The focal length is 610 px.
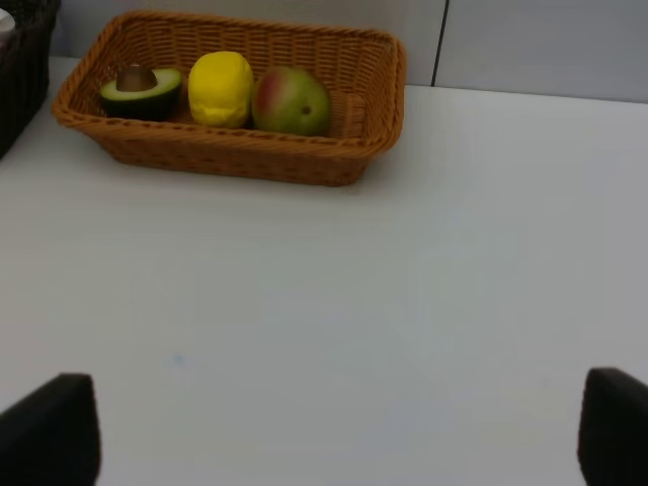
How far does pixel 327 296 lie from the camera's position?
44.7 centimetres

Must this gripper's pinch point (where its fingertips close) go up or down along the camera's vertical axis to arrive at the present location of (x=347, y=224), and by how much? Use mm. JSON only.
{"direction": "up", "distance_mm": 49}

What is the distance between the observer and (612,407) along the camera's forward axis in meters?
0.108

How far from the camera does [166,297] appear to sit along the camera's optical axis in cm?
44.4

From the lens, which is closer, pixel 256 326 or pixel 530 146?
pixel 256 326

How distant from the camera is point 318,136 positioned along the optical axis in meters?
0.520

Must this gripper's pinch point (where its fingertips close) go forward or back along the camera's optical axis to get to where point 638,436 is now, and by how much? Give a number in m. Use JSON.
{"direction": "back", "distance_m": 0.020}

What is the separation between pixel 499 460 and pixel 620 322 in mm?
147

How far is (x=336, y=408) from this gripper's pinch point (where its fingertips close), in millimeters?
272

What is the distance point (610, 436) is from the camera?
10.9 cm

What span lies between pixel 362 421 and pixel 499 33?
41.5cm

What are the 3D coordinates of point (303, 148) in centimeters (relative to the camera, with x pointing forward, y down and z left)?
(47.1, -7.6, 1.4)

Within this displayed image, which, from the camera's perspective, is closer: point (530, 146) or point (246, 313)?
point (246, 313)

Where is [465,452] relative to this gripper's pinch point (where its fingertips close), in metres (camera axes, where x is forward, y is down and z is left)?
(0.245, 0.091, -0.080)

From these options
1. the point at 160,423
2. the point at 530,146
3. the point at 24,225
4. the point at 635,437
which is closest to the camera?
the point at 635,437

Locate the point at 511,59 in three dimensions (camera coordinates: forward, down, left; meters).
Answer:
(0.619, -0.189, -0.191)

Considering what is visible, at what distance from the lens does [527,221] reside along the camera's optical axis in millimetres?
507

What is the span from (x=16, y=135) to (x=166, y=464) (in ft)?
1.199

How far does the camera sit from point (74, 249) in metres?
0.476

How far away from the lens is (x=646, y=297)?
1.476 ft

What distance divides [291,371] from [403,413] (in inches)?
3.04

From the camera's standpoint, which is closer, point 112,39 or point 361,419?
point 361,419

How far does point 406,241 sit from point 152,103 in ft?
0.836

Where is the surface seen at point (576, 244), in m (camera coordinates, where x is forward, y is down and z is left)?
(0.488, -0.002, -0.202)

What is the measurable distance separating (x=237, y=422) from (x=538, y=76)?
0.467 meters

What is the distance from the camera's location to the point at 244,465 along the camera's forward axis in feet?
1.168

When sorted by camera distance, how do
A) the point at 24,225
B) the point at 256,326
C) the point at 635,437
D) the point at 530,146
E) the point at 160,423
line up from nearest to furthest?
1. the point at 635,437
2. the point at 160,423
3. the point at 256,326
4. the point at 24,225
5. the point at 530,146
